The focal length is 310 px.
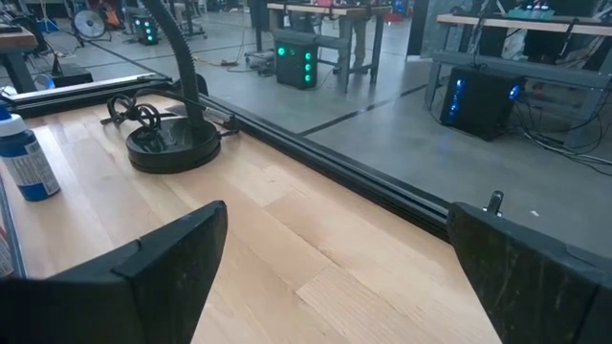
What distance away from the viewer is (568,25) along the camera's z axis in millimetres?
1838

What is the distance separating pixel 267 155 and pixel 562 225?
1.727 meters

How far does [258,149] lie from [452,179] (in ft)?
5.593

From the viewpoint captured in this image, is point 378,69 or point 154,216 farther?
point 378,69

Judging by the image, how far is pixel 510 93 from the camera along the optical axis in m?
2.120

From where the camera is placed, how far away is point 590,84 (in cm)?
191.5

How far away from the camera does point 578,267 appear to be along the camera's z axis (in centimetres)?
6.1

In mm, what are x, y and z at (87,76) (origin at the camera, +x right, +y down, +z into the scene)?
(-1695, -748, 2386)

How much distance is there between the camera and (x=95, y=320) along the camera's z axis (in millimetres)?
54

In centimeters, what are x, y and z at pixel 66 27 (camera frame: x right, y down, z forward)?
(-350.8, -214.1, 450.1)

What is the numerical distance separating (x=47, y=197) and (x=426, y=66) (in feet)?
14.884

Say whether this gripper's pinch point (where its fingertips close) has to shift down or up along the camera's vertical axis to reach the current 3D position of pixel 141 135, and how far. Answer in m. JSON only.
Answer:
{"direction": "up", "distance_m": 0.075}

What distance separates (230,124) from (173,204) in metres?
0.195

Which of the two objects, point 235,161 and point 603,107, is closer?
point 235,161

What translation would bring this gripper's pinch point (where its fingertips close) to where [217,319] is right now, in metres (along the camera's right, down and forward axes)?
(-0.078, 0.093, 0.126)

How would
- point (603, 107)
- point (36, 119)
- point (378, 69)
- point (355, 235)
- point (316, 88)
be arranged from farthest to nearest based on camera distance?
point (378, 69) > point (316, 88) > point (603, 107) > point (36, 119) > point (355, 235)

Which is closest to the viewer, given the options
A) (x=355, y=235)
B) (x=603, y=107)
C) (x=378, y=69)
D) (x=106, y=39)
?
(x=355, y=235)

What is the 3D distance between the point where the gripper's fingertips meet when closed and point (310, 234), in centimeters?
21.5

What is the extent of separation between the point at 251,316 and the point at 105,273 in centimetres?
19.8

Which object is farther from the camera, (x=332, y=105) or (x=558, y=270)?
(x=332, y=105)

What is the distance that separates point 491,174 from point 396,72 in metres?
2.385

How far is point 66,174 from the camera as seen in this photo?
0.413 meters

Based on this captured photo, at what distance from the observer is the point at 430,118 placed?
2.705 m

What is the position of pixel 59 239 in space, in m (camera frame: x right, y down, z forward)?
(-0.247, 0.067, 0.308)

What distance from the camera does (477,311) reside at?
0.803 ft

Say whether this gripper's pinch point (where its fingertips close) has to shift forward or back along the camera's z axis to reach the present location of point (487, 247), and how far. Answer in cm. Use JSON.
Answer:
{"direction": "back", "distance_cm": 2.4}

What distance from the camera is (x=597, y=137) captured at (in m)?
2.372
